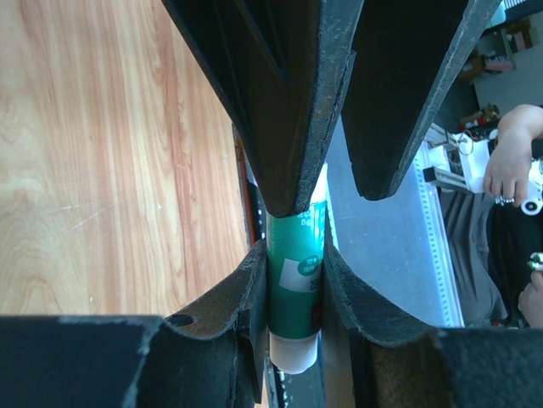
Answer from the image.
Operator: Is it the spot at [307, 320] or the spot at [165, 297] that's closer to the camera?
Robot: The spot at [307, 320]
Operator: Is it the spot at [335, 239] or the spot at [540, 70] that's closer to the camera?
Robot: The spot at [335, 239]
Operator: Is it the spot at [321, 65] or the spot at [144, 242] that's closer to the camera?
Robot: The spot at [321, 65]
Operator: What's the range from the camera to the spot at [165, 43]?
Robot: 12 in
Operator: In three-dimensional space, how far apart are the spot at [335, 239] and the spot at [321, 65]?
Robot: 15 in
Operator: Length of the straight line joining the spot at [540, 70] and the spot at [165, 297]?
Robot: 226 in
